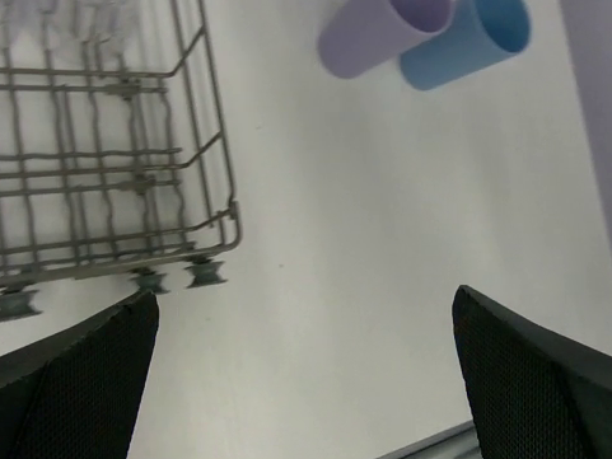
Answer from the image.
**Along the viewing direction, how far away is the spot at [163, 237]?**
42.6 centimetres.

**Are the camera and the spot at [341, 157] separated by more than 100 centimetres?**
No.

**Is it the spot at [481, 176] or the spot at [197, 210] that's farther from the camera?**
The spot at [481, 176].

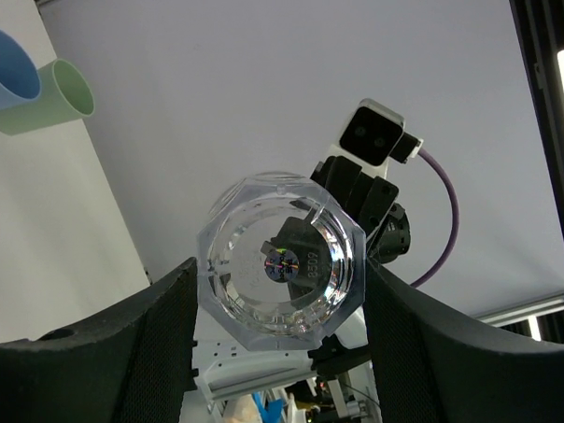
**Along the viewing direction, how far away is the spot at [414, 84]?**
78.8 centimetres.

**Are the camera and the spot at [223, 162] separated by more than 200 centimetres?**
No.

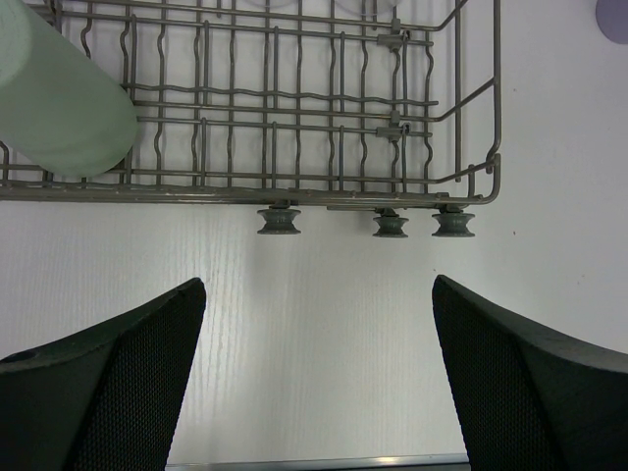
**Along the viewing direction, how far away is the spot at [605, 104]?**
37.6 centimetres.

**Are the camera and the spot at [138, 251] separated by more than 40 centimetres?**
No.

